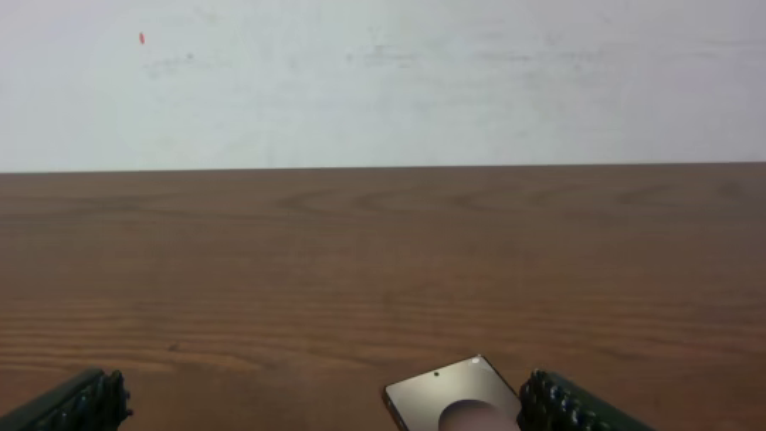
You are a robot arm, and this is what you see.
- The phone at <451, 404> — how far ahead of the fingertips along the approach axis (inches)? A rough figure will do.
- 5in ahead.
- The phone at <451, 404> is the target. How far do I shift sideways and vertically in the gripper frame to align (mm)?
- It's 79mm to the right and 148mm down in the gripper's frame.
